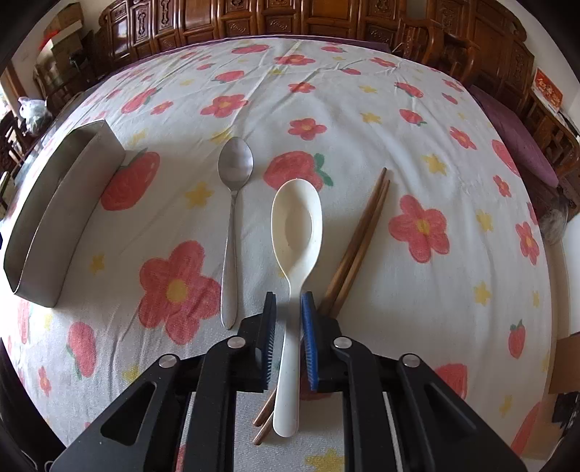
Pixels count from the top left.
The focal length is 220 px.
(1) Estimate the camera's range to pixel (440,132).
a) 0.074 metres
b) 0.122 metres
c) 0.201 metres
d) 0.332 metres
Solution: c
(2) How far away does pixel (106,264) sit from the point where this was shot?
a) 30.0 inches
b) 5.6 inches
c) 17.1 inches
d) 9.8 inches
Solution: b
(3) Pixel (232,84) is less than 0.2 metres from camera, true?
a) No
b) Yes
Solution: a
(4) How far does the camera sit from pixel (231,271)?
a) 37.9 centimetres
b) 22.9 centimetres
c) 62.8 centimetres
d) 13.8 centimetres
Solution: d
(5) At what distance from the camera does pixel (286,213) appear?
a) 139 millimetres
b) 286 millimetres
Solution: a
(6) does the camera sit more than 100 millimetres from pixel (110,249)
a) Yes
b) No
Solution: a
